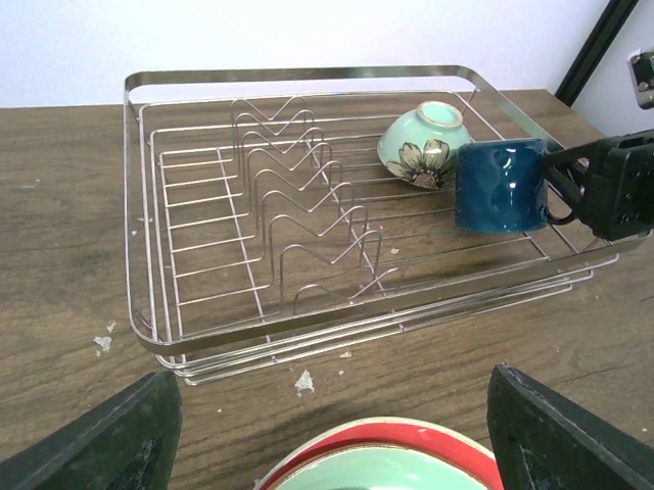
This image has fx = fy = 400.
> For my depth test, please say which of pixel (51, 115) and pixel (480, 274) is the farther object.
pixel (51, 115)
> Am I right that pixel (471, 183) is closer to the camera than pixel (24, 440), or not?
Nope.
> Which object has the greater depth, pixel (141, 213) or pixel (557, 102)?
pixel (557, 102)
